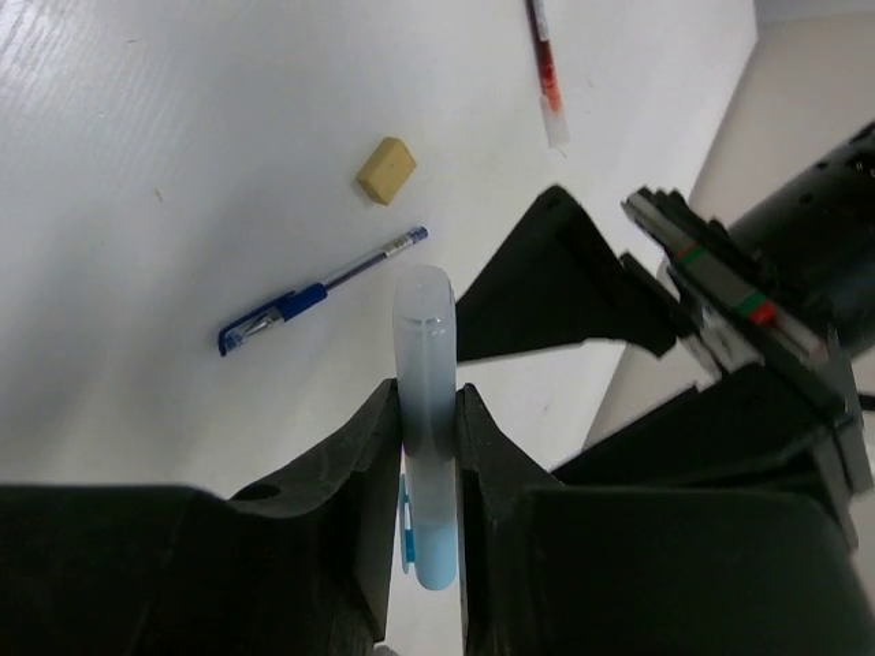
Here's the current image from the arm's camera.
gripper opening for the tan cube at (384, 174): 2.4 centimetres
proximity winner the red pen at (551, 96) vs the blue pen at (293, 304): The blue pen
